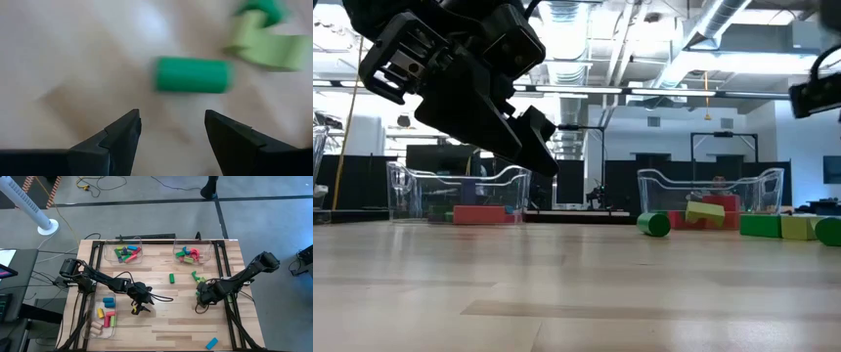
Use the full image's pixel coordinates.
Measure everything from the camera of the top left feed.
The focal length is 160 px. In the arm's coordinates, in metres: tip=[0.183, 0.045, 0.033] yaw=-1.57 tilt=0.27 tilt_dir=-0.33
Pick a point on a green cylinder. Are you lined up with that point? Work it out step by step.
Green cylinder: pixel (192, 74)
Where the gripper would land: (166, 104)
Gap right in the picture: about 0.015 m
Gap up in the picture: about 0.028 m
Picture right, in the arm's axes = (cos(yaw), sin(yaw)) = (cos(-1.57), sin(-1.57)) = (0.001, -1.000)
Picture up, in the arm's axes = (-sin(yaw), cos(yaw)) = (1.000, 0.001)
Move = gap right * picture right + gap up * picture up = 0.015 * (0.001, -1.000) + 0.028 * (1.000, 0.001) = (0.028, -0.015) m
Target = tip + move = (0.183, 0.045) + (0.028, -0.015) = (0.211, 0.030) m
Length of the move = sqrt(0.028^2 + (-0.015)^2) = 0.032 m
Lined up (within 0.02 m)? 0.032 >= 0.02, so no
